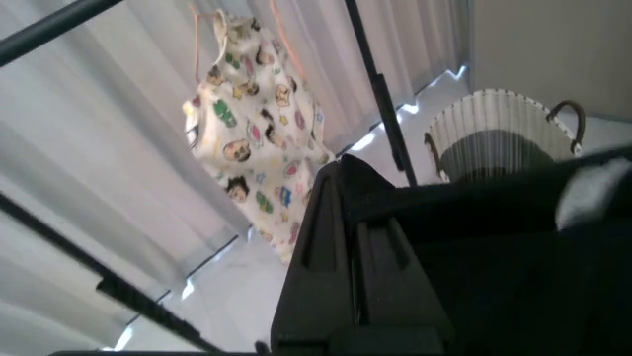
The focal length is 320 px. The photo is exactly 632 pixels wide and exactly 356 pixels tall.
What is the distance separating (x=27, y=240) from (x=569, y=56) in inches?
82.98

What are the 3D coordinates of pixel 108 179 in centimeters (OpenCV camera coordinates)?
(-72.1, -0.4, 112.1)

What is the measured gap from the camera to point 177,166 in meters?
1.231

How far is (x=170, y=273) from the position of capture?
1.431m

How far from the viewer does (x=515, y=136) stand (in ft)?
3.312

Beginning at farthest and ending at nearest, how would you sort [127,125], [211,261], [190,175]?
[211,261]
[190,175]
[127,125]

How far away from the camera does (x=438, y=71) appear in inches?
71.03

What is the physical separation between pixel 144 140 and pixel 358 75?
3.252 ft

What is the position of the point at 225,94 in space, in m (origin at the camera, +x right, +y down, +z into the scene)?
(-0.146, -0.144, 0.535)

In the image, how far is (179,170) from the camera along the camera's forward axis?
124.4 centimetres

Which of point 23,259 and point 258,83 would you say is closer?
point 258,83

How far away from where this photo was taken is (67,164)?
103.3cm

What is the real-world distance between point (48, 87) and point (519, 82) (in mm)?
1824

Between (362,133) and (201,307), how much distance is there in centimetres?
116.7

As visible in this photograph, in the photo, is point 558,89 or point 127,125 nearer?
point 127,125

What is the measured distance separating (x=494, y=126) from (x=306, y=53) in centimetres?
76.9

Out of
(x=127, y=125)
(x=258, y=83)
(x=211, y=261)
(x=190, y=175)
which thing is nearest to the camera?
(x=258, y=83)

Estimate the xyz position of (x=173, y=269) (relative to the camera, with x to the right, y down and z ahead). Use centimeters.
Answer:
(-63.0, 40.1, 144.1)

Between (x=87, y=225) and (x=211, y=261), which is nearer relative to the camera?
(x=87, y=225)

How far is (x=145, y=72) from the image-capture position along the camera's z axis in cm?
103.8

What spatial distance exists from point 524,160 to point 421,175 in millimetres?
472

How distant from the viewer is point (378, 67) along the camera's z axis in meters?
1.545

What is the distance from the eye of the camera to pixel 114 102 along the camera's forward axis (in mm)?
1025
